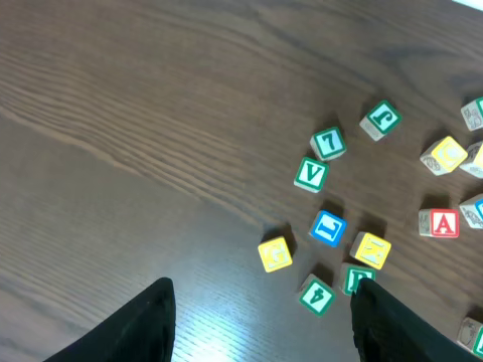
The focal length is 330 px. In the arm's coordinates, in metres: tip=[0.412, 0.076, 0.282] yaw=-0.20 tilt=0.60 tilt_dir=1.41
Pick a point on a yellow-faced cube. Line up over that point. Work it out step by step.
Yellow-faced cube: pixel (273, 249)
Where the gripper would land: (266, 246)
Offset right in the picture ≈ 0.008 m
Offset up in the picture ≈ -0.003 m
Picture right, in the arm's axes = (cos(yaw), sin(yaw)) = (cos(-0.20), sin(-0.20)) = (0.980, -0.199)
Picture up, in the arm's axes = (-sin(yaw), cos(yaw)) = (0.199, 0.980)
Move = offset right · picture right + offset up · picture up = 0.008 · (0.980, -0.199) + (-0.003) · (0.199, 0.980) = (0.007, -0.005) m
New position = tip + move = (0.412, 0.076) + (0.007, -0.005) = (0.419, 0.071) m
Length of the move = √(0.007² + (-0.005)²) = 0.009 m
Lined up to begin with (within 0.02 m)? 0.009 < 0.02, so yes
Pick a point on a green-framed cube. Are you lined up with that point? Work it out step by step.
Green-framed cube: pixel (326, 141)
Where the gripper would land: (266, 246)
Offset right in the picture ≈ 0.066 m
Offset up in the picture ≈ 0.115 m
Picture right, in the arm's axes = (cos(yaw), sin(yaw)) = (cos(-0.20), sin(-0.20)) = (0.980, -0.199)
Picture up, in the arm's axes = (-sin(yaw), cos(yaw)) = (0.199, 0.980)
Move = offset right · picture right + offset up · picture up = 0.066 · (0.980, -0.199) + 0.115 · (0.199, 0.980) = (0.088, 0.100) m
New position = tip + move = (0.412, 0.076) + (0.088, 0.100) = (0.500, 0.176) m
Length of the move = √(0.088² + 0.100²) = 0.133 m
Lined up (within 0.02 m)? 0.133 ≥ 0.02, so no
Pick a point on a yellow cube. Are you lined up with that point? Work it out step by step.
Yellow cube: pixel (371, 247)
Where the gripper would land: (266, 246)
Offset right in the picture ≈ 0.112 m
Offset up in the picture ≈ 0.000 m
Picture right, in the arm's axes = (cos(yaw), sin(yaw)) = (cos(-0.20), sin(-0.20)) = (0.980, -0.199)
Picture up, in the arm's axes = (-sin(yaw), cos(yaw)) = (0.199, 0.980)
Move = offset right · picture right + offset up · picture up = 0.112 · (0.980, -0.199) + 0.000 · (0.199, 0.980) = (0.110, -0.022) m
New position = tip + move = (0.412, 0.076) + (0.110, -0.022) = (0.522, 0.054) m
Length of the move = √(0.110² + (-0.022)²) = 0.112 m
Lined up (within 0.02 m)? 0.112 ≥ 0.02, so no
